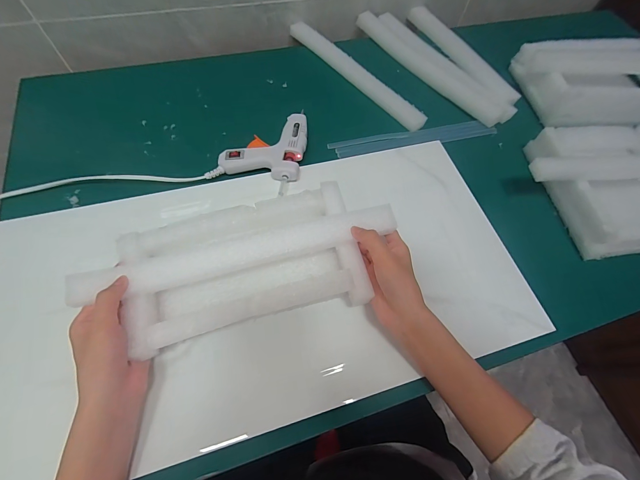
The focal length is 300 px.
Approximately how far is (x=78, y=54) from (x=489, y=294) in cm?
74.0

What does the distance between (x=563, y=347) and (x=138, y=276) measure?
1366mm

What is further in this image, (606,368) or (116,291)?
(606,368)

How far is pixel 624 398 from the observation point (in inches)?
36.94

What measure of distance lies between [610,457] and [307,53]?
1462mm

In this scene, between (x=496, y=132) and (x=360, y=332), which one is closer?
(x=360, y=332)

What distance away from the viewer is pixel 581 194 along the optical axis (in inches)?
15.12

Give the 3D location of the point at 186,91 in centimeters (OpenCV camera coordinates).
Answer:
(-21.4, -23.8, 48.0)

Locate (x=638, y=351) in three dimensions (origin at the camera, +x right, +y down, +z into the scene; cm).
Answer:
(89.9, 31.3, 84.6)

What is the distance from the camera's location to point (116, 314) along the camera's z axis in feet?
0.84

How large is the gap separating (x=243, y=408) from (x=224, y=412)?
2.0 centimetres

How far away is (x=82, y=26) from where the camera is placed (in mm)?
482

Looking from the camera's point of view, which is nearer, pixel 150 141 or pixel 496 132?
pixel 150 141

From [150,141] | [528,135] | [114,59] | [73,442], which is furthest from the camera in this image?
[114,59]

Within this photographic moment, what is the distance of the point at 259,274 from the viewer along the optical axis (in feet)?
1.09

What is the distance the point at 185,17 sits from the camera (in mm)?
516

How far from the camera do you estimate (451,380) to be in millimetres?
277

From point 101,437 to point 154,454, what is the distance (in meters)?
0.06

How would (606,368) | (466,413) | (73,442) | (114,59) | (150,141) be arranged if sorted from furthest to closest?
(606,368) > (114,59) > (150,141) > (466,413) > (73,442)

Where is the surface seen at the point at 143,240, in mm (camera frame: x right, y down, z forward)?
(-181, 1, 308)

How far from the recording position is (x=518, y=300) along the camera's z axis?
1.154 ft

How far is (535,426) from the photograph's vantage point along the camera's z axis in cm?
27.6

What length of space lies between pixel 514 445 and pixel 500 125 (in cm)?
45.2
